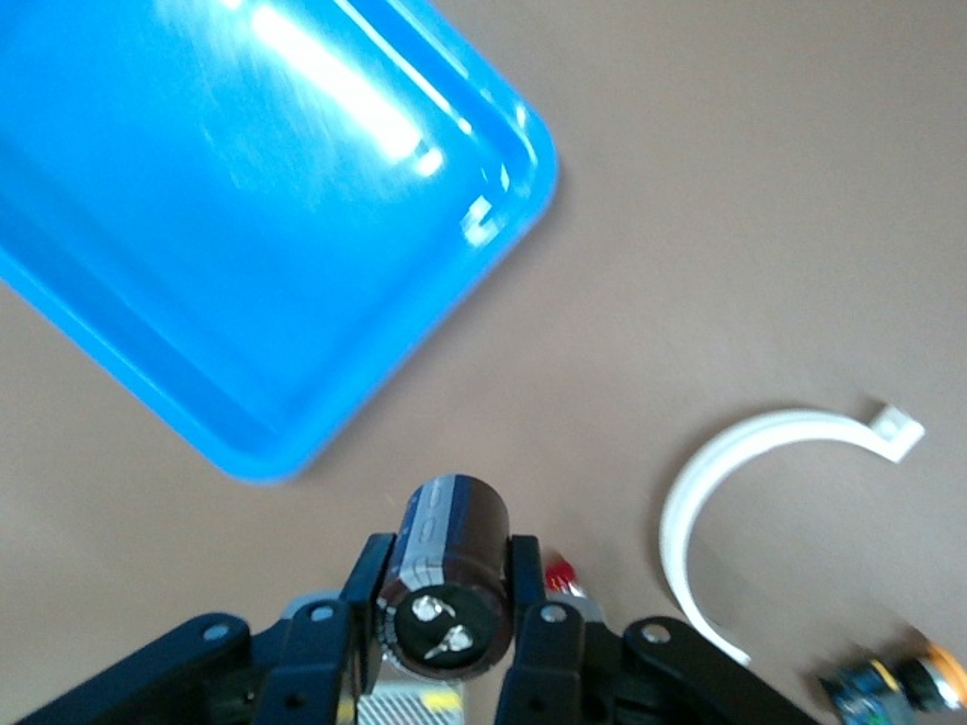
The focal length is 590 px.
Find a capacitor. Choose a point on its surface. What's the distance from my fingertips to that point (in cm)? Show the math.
Where the fingertips would meet: pixel (451, 590), depth ≈ 16.4 cm
Capacitor: pixel (444, 620), depth ≈ 12.3 cm
Forward = object depth - fingertip depth = 12.3 - 16.4 = -4.1 cm
Right of the fingertips ≈ 0.1 cm
Down from the fingertips ≈ -0.9 cm
Distance = √(forward² + right² + down²) = √((-4.1)² + 0.1² + (-0.9)²) = 4.2 cm
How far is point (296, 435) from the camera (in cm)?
33.5
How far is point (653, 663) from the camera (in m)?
0.101
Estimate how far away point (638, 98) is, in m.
0.323
